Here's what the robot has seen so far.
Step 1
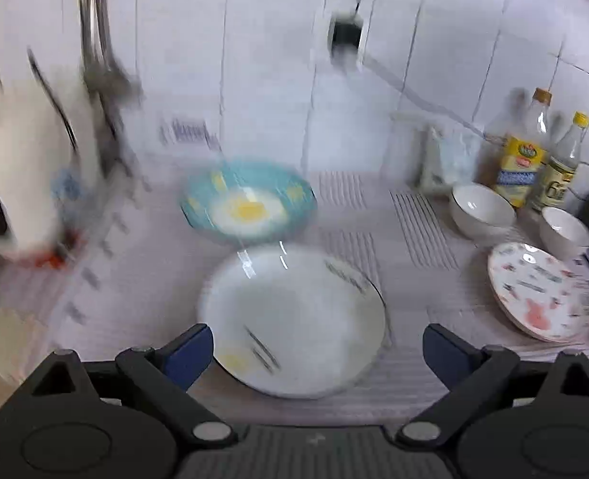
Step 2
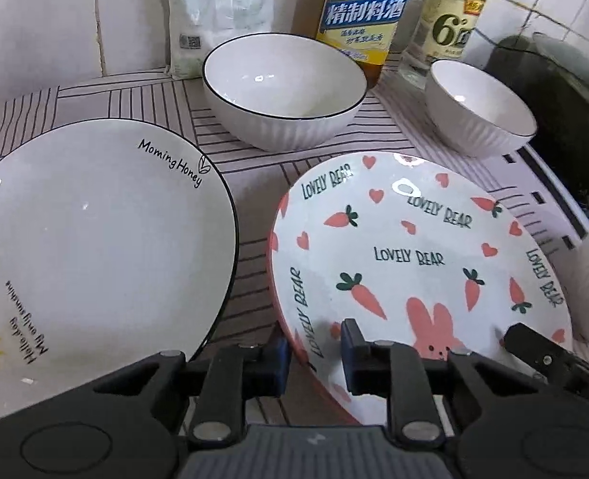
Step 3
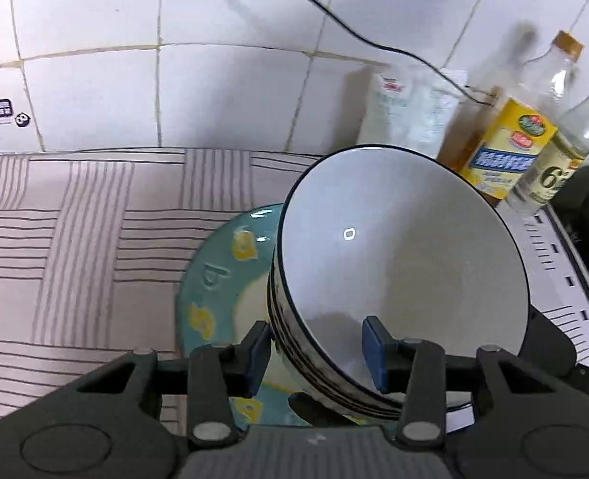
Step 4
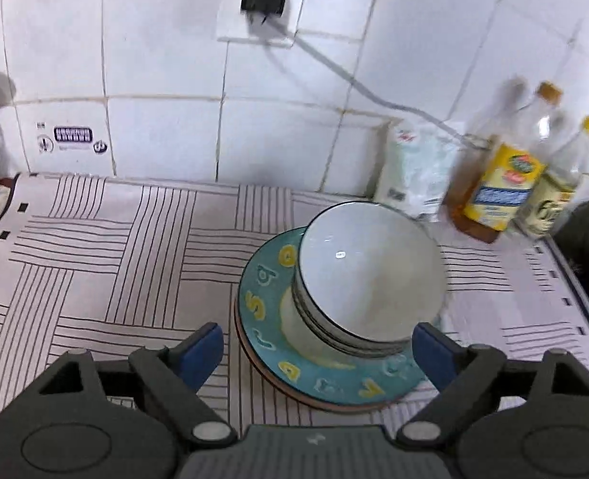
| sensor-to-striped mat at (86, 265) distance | 335 millimeters. |
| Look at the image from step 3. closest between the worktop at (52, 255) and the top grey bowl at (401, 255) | The top grey bowl. |
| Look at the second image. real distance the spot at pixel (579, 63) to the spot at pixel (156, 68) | 499 millimeters. |
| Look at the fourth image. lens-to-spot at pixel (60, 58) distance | 297 millimeters. |
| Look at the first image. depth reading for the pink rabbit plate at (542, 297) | 453 millimeters. |
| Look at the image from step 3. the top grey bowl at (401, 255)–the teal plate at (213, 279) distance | 127 millimeters. |
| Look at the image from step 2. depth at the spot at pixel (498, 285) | 195 millimeters. |
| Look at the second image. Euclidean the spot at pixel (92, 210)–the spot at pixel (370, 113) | 245 millimeters. |
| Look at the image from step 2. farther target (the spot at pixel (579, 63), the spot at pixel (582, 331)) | The spot at pixel (579, 63). |
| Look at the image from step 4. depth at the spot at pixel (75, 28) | 278 millimeters. |
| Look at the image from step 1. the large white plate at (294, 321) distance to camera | 378 millimeters. |
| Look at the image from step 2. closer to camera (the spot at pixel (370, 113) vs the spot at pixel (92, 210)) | The spot at pixel (92, 210). |
